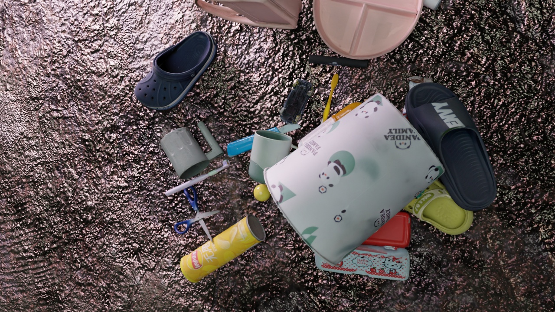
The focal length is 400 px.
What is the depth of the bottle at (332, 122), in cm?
83.5
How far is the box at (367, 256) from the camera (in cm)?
84.7
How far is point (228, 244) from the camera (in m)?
0.911
